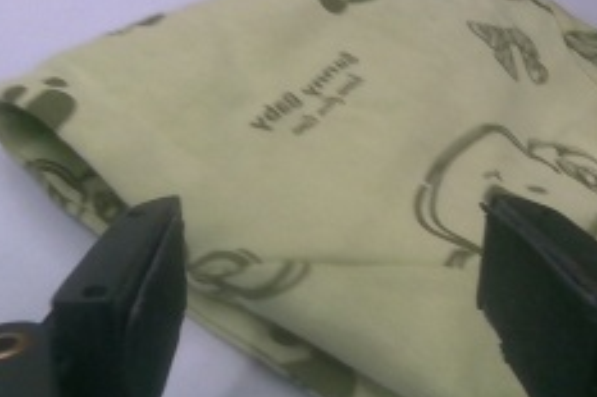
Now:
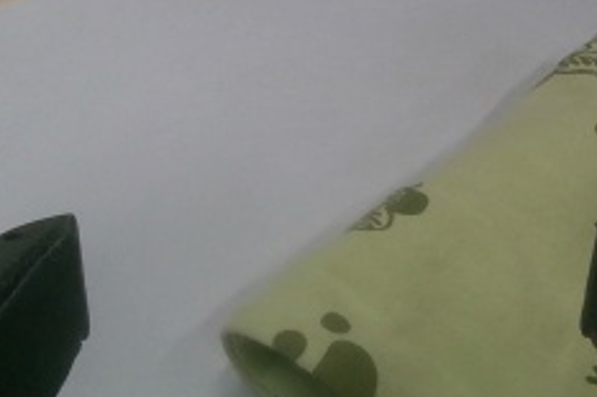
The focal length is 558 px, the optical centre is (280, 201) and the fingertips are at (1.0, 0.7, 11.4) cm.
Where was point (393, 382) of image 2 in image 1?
[89, 116]
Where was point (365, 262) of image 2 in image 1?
[97, 52]
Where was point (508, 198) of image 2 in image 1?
[230, 16]
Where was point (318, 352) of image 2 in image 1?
[33, 94]
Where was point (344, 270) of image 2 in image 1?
[78, 56]
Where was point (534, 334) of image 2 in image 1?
[217, 96]
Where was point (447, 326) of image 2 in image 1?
[148, 89]
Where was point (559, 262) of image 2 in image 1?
[256, 56]
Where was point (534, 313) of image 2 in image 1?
[220, 84]
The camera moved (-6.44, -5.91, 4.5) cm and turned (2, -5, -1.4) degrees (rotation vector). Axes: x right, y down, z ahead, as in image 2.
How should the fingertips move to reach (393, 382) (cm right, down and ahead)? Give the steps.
Match in image 1: (89, 116)
Lens distortion: small
Without the rotation = (89, 116) rotated by (-2, 5, 1.4) degrees = (145, 134)
Disparity in x = 145 - 393 = -248 px
Pixels from centre = 145 - 280 = -135 px
Depth = (focal length * move right - pixels from centre * move ahead) / disparity = (558 * (-6.44) - (-135) * 4.5) / (-248) = (-3593.52 - (-607.5)) / (-248) = -2986.02 / (-248) = 12.0 cm
Right of the camera = (x - centre x) * depth / focal length = (393 - 280) * 12.0 / 558 = 2.4 cm
Down from the camera = (y - centre y) * depth / focal length = (382 - 201) * 12.0 / 558 = 3.9 cm
From the fingertips = (right, down, depth) - fingertips = (2.4, 3.9, 12.0) - (1.0, 0.7, 11.4) = (1.4, 3.2, 0.6) cm
Between the fingers? no
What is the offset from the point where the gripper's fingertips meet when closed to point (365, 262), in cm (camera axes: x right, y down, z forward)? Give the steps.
Match in image 1: (97, 52)
Lens distortion: small
Without the rotation = (97, 52) rotated by (-2, 5, 1.4) degrees = (154, 72)
Disparity in x = 154 - 365 = -211 px
Pixels from centre = 154 - 280 = -126 px
Depth = (focal length * move right - pixels from centre * move ahead) / disparity = (558 * (-6.44) - (-126) * 4.5) / (-211) = (-3593.52 - (-567)) / (-211) = -3026.52 / (-211) = 14.3 cm
Right of the camera = (x - centre x) * depth / focal length = (365 - 280) * 14.3 / 558 = 2.2 cm
Down from the camera = (y - centre y) * depth / focal length = (262 - 201) * 14.3 / 558 = 1.6 cm
From the fingertips = (right, down, depth) - fingertips = (2.2, 1.6, 14.3) - (1.0, 0.7, 11.4) = (1.2, 0.9, 2.9) cm
Between the fingers? no
